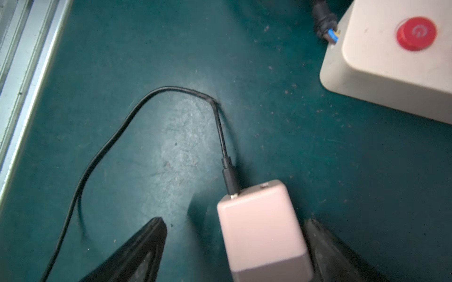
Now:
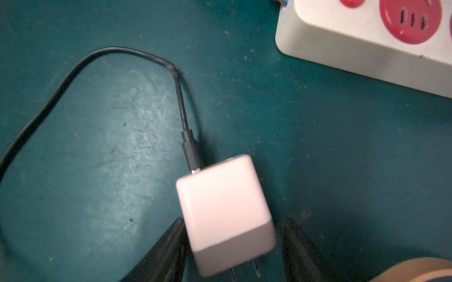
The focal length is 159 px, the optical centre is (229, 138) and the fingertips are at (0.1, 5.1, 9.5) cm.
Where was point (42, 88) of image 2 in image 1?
[124, 110]
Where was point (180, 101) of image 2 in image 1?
[221, 130]
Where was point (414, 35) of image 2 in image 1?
out of view
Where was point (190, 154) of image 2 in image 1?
[229, 180]
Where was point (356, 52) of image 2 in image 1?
[417, 97]
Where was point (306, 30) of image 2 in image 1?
[353, 74]
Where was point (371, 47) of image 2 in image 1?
[438, 95]
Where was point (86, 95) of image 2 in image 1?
[151, 116]
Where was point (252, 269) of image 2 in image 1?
out of view
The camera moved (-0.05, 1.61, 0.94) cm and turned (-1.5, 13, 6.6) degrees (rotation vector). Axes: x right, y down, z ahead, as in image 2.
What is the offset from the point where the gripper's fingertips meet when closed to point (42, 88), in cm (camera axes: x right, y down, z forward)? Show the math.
Match in image 1: (124, 110)
Lens distortion: small
Without the rotation = (124, 110) rotated by (1.5, -13, -6.6) degrees = (57, 117)
Parallax in y = 117 − 88 = 29 px
Pixels from centre = 117 − 138 = -21 px
Depth = (focal length × move down − pixels from centre × move ahead) ÷ parallax = (159 × 1.61 − (-21) × 0.94) ÷ 29 = (255.99 − (-19.74)) ÷ 29 = 275.73 ÷ 29 = 9.5 cm
Right of the camera ≈ -11.3 cm
Down from the camera ≈ -2.7 cm
From the fingertips = (right, down, depth) − fingertips = (-11.3, -2.7, 9.5) − (0.1, 5.1, 9.5) = (-11.4, -7.8, 0.0) cm
Would closing now pinch that exact spot? no
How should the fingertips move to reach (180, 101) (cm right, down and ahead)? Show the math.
Match in image 1: (221, 130)
Lens distortion: small, but non-square pixels can throw off triangulation
Depth by eye ≈ 9.9 cm
Right of the camera ≈ -3.1 cm
Down from the camera ≈ -2.1 cm
From the fingertips = (right, down, depth) − fingertips = (-3.1, -2.1, 9.9) − (0.1, 5.1, 9.5) = (-3.2, -7.2, 0.4) cm
Would closing now pinch that exact spot? no
